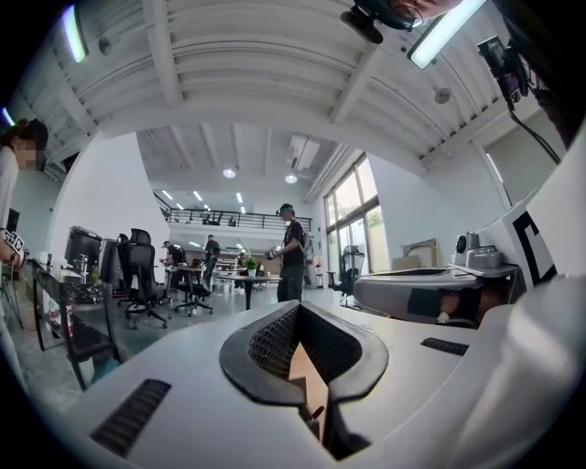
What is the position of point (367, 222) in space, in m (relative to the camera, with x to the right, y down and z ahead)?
(2.191, -0.347, 3.945)

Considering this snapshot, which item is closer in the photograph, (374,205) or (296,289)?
(296,289)

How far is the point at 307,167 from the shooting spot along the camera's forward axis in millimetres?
5492

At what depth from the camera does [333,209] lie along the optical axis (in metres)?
5.803

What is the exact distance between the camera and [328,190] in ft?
20.862

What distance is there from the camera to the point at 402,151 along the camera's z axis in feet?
5.633

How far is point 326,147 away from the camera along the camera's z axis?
4.650 metres

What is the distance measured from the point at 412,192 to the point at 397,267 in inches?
60.55

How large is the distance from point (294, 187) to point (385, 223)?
210.50 inches

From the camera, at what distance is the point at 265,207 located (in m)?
7.050

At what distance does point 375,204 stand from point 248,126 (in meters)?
5.061

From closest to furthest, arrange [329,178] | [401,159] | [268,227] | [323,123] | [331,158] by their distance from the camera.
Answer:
1. [323,123]
2. [401,159]
3. [331,158]
4. [329,178]
5. [268,227]

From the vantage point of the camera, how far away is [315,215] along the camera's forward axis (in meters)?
6.964

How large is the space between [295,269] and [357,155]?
4554mm

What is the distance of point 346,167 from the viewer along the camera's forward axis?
484.3 centimetres

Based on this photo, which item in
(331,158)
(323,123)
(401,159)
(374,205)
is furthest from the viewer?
(331,158)

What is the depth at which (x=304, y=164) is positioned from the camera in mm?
5299

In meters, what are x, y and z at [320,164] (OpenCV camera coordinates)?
(1.084, -2.994, 5.576)

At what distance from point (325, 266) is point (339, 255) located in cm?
90.5

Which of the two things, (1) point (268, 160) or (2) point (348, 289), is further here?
(1) point (268, 160)

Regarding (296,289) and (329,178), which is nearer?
(296,289)

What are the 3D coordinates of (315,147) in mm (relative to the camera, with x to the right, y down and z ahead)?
(693, -3071, 4418)

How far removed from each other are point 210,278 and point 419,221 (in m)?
3.921
